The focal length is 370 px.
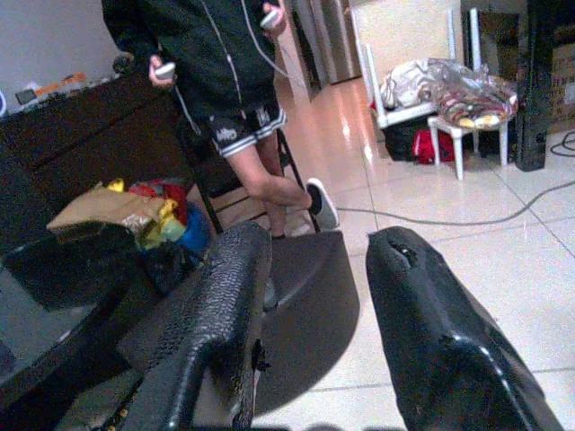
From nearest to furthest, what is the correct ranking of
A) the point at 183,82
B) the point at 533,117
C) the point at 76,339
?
the point at 76,339 < the point at 183,82 < the point at 533,117

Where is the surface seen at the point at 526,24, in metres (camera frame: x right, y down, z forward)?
(0.819, -0.660, 1.279)

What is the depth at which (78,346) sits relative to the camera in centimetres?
87.9

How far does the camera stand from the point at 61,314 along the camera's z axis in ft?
3.09

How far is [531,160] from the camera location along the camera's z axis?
4.912 feet

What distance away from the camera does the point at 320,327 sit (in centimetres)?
97.5

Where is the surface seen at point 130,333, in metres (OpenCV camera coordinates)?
(-0.415, 0.309, 0.949)

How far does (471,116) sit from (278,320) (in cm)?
113.7

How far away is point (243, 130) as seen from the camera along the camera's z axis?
45.42 inches

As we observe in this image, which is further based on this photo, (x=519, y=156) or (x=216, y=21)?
(x=519, y=156)

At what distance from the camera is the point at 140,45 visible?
3.539 feet

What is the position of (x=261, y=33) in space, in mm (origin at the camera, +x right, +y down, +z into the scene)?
(-88, -542, 1100)

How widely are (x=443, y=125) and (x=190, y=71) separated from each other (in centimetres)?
107.0

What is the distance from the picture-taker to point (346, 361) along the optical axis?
105.4cm

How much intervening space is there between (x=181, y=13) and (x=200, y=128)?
32.0 centimetres

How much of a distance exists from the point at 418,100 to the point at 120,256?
1.47 metres

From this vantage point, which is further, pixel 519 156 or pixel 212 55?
pixel 519 156

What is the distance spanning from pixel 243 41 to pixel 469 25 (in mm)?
1167

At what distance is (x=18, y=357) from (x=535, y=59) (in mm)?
1807

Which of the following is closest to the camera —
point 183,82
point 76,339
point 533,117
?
point 76,339

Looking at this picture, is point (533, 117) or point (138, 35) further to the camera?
point (533, 117)

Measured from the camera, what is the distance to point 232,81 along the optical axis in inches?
42.94

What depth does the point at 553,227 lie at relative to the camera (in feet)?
4.01
